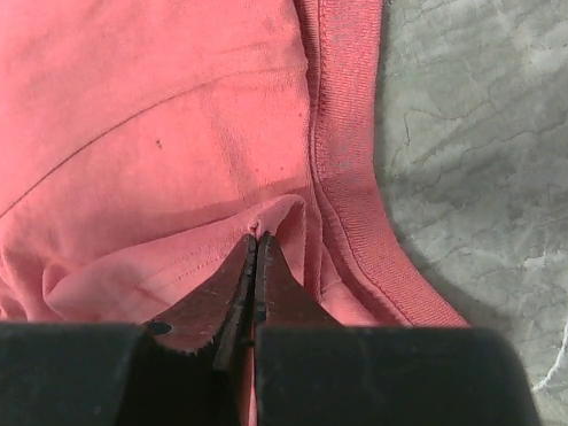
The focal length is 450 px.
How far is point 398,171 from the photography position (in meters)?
0.164

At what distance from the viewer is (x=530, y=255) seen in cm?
16.0

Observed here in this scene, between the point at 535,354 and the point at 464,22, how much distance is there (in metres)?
0.124

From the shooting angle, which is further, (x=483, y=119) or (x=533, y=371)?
(x=533, y=371)

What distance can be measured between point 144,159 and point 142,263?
0.046 meters

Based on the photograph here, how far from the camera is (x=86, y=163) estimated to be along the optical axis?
206 mm

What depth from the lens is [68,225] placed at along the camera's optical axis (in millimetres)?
225

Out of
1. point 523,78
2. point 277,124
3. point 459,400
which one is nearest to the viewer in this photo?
point 459,400

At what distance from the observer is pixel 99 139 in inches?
7.82

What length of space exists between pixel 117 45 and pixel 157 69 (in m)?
0.021

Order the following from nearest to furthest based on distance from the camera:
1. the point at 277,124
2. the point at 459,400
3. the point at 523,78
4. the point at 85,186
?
the point at 459,400 < the point at 523,78 < the point at 277,124 < the point at 85,186

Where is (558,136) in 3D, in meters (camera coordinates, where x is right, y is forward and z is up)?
(0.087, 0.142, 0.024)

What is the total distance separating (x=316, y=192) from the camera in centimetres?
16.9

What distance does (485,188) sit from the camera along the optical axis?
15.6cm

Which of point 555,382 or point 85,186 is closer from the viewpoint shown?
point 555,382

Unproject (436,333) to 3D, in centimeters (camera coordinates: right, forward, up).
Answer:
(1.1, 3.4, -0.9)

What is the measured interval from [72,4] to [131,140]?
58 mm

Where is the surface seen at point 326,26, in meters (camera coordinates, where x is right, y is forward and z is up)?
(0.014, 0.146, 0.062)

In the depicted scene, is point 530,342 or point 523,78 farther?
point 530,342

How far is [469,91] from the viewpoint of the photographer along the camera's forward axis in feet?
0.480

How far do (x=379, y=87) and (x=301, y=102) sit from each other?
0.091ft

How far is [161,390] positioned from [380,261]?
0.142 metres

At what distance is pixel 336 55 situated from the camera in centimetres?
15.0
